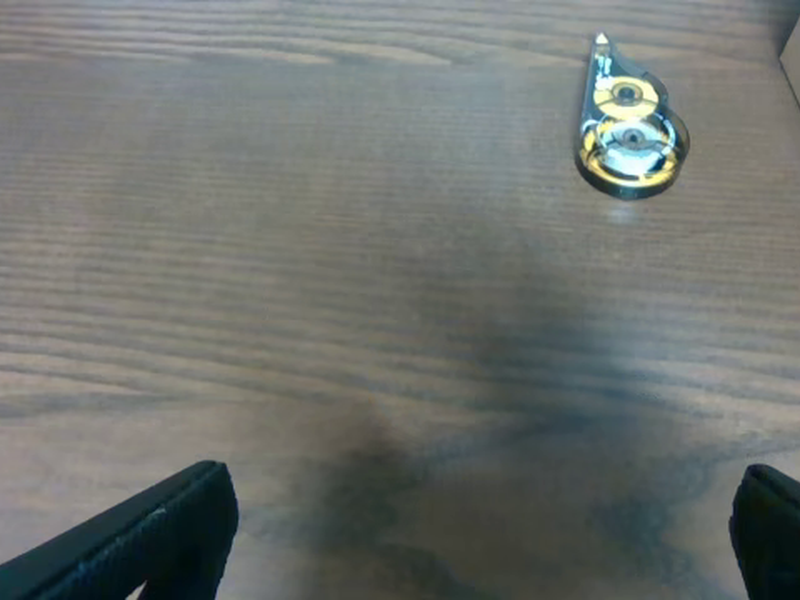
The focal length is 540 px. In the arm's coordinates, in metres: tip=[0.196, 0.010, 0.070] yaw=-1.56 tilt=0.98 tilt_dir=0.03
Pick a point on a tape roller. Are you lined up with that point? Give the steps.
Tape roller: at (632, 147)
Spot straight below the gripper: (481, 543)
Gap right in the image ≈ 0.063 m
Gap up in the image ≈ 0.152 m
Image right, in the arm's axes = (cos(yaw), sin(yaw)) = (cos(-1.56), sin(-1.56)) = (0.011, -1.000)
Image up, in the arm's axes = (-sin(yaw), cos(yaw)) = (1.000, 0.011)
Move = gap right × image right + gap up × image up = 0.063 × (0.011, -1.000) + 0.152 × (1.000, 0.011) = (0.153, -0.061) m
Goal = tip + move = (0.196, 0.010) + (0.153, -0.061) = (0.349, -0.051) m
Distance to move = √(0.153² + (-0.061)²) = 0.165 m
Lined up (within 0.02 m)? 0.165 ≥ 0.02, so no
